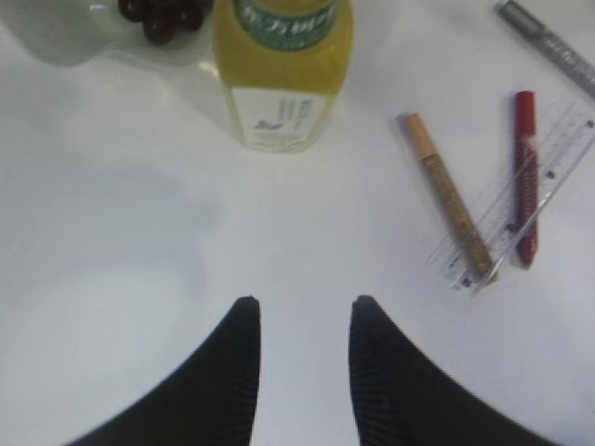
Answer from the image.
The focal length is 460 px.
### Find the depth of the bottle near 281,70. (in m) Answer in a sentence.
The bottle near 281,70 sits 0.188 metres from the camera.

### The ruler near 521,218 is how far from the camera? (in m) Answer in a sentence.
The ruler near 521,218 appears at a camera distance of 0.316 metres.

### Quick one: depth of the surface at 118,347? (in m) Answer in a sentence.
The distance from the camera to the surface at 118,347 comes out to 0.299 metres.

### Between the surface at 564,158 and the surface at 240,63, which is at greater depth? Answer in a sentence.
Comparing how far the surface at 564,158 and the surface at 240,63 are from the camera, the farther is the surface at 564,158.

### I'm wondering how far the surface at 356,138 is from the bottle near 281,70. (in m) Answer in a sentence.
Between the bottle near 281,70 and the surface at 356,138, the distance is 0.143 metres.

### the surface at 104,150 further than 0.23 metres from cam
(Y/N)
Y

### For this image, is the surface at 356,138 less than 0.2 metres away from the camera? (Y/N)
N

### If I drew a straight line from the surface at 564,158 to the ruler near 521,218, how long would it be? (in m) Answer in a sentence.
In the real scene, the surface at 564,158 and the ruler near 521,218 are separated by 0.059 metres, point to point.

